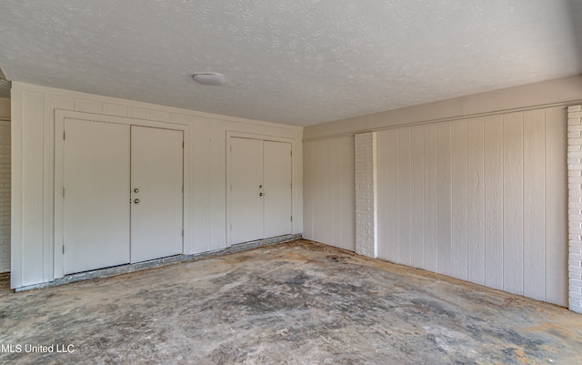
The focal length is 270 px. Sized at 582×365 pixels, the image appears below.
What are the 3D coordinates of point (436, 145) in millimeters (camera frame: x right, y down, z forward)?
(2149, -552, 4016)

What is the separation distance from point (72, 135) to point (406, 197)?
491 centimetres

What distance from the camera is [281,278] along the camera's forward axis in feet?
12.3

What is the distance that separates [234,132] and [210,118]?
514 mm

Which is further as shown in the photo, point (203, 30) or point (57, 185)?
point (57, 185)

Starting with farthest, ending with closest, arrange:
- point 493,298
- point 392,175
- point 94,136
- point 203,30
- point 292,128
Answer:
point 292,128, point 392,175, point 94,136, point 493,298, point 203,30

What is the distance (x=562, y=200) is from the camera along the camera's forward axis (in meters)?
2.99

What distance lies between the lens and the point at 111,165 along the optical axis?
389cm

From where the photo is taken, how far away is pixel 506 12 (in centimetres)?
183

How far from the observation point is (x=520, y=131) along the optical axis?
10.7ft

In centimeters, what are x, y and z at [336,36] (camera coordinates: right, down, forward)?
(37, -116, 216)

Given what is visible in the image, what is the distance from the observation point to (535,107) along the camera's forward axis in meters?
3.14

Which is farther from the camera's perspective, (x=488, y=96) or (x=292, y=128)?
(x=292, y=128)

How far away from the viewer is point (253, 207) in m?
5.52

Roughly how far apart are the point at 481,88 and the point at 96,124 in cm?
510

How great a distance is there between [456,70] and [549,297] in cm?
273

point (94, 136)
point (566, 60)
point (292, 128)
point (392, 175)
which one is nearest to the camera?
point (566, 60)

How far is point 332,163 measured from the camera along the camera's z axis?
18.4 feet

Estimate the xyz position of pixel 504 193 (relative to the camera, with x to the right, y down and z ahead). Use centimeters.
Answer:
(267, 14, 339)

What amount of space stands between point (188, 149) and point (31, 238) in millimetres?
2311

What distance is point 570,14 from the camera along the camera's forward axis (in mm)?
1829

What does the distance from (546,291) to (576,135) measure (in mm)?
1751
